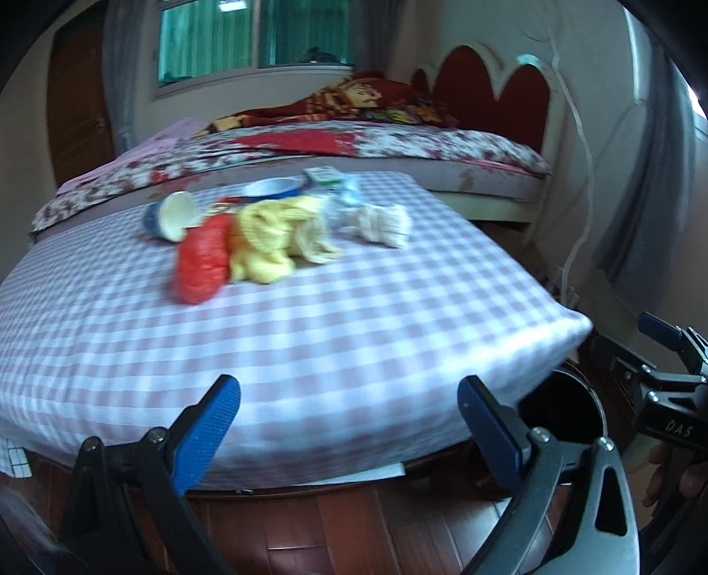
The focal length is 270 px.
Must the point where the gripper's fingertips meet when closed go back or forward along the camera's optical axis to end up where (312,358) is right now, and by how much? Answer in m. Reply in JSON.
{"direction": "forward", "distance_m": 0.059}

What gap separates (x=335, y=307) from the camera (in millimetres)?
231

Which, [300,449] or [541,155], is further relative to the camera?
[541,155]

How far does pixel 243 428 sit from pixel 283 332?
0.082m

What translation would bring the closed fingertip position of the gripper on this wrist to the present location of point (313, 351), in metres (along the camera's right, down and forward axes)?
(-0.024, 0.001, 0.064)

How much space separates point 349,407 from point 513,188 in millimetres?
973

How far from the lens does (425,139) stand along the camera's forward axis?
2.145 feet

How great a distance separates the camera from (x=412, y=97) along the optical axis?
3.762ft

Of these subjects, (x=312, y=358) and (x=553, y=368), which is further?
(x=553, y=368)

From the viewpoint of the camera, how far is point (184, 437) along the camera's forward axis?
0.067 meters

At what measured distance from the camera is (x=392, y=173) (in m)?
0.579

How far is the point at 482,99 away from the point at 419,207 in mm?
1172

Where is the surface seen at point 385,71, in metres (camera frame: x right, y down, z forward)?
(0.298, -1.745, 1.477)

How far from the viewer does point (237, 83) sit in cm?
135.9

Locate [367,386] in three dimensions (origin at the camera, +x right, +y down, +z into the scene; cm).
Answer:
(1.4, 5.6, 17.4)

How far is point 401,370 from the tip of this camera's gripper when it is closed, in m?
0.065

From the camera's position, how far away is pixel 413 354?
0.629 ft

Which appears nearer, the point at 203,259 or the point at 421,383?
the point at 421,383

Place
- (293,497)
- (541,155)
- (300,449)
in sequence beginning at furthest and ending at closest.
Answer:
(541,155)
(293,497)
(300,449)

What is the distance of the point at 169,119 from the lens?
4.410ft

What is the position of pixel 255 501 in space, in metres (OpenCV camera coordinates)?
(-0.183, 0.403, 0.418)

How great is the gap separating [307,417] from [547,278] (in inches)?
46.39

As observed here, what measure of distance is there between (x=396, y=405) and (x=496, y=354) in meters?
0.093

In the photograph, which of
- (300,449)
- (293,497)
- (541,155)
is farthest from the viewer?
(541,155)

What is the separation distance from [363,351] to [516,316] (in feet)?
0.497

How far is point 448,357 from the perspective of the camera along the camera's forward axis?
18.8 centimetres

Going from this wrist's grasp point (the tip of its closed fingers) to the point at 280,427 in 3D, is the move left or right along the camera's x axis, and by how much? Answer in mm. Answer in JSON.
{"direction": "left", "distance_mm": 42}
